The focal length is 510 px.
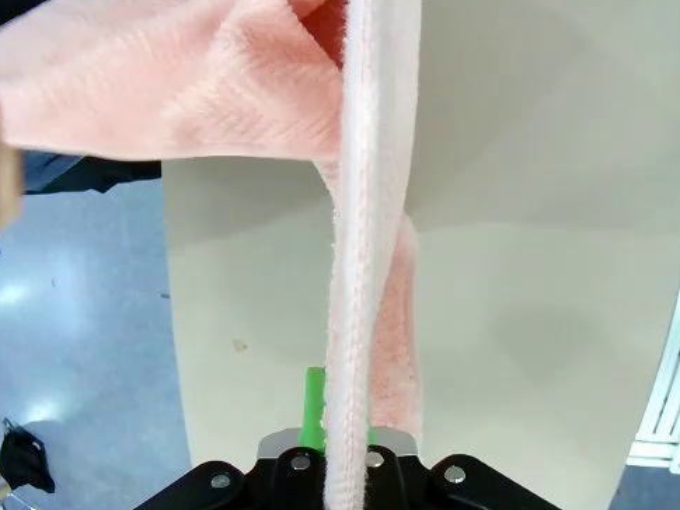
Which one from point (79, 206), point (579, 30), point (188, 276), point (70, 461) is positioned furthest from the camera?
point (70, 461)

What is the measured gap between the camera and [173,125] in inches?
12.98

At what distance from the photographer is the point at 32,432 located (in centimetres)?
235.9

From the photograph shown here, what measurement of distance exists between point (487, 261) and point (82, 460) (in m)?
2.53

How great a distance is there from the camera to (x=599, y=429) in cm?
51.1

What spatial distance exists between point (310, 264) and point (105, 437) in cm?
207.1

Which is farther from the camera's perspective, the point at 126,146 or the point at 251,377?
the point at 251,377

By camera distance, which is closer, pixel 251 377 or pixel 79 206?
pixel 251 377

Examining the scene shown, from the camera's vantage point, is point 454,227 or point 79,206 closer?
point 454,227

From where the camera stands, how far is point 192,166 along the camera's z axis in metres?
0.58

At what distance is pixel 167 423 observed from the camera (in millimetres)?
1945

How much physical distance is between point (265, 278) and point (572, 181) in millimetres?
354

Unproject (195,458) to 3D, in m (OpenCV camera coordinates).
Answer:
(-0.221, 0.311, 0.715)

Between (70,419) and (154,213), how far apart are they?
128.1cm

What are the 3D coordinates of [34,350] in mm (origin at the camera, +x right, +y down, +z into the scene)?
(-1482, 461, 2133)

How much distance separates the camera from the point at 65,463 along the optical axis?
232.6cm

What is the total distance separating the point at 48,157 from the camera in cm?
44.1

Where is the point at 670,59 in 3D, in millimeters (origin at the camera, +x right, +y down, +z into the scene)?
(318, -190, 392)

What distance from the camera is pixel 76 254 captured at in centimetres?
185.7

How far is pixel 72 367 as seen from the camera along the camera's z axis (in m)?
2.06

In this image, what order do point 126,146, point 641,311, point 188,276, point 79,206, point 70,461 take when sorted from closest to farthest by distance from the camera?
point 126,146 < point 641,311 < point 188,276 < point 79,206 < point 70,461

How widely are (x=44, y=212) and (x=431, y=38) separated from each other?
1.92m

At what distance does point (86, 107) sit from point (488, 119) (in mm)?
356
